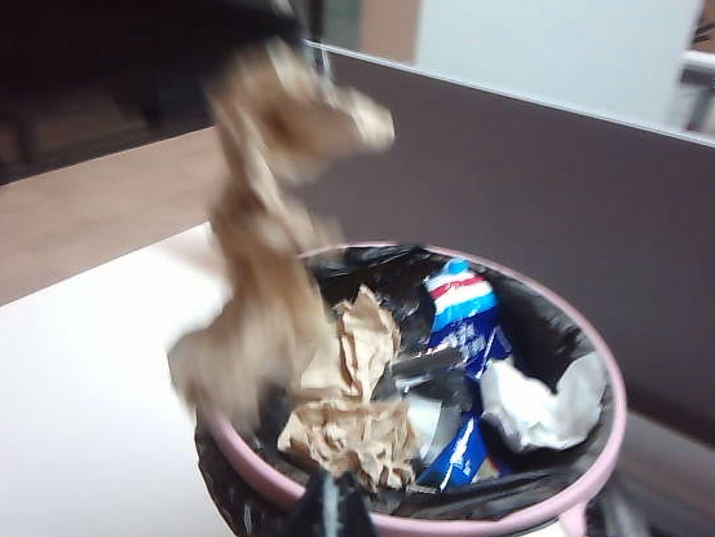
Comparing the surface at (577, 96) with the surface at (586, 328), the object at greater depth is the surface at (577, 96).
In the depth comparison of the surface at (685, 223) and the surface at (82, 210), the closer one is the surface at (685, 223).
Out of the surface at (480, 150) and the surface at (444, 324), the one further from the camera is the surface at (480, 150).
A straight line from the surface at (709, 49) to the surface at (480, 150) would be 289.4 cm long.
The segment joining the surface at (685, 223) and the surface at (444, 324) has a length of 30.4 cm.
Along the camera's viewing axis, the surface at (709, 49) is 283.3 cm out.
